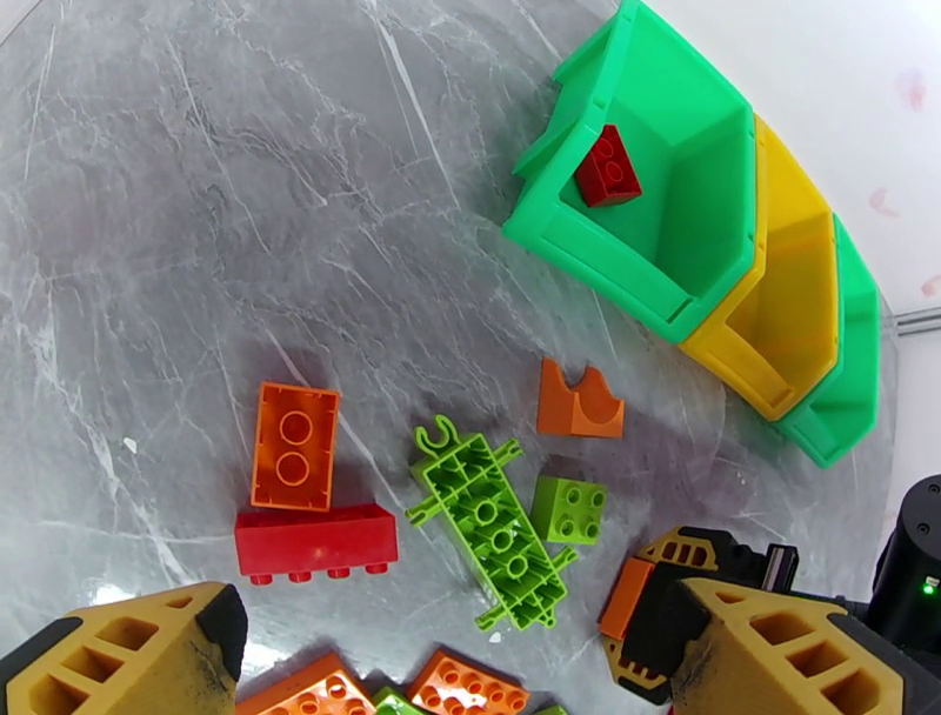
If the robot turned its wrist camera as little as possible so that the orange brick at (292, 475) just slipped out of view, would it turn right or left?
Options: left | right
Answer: right
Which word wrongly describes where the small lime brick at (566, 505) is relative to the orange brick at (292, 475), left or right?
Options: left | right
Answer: left
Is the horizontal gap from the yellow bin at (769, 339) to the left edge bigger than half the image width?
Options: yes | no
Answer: yes
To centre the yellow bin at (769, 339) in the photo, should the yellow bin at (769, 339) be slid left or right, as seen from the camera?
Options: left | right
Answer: left
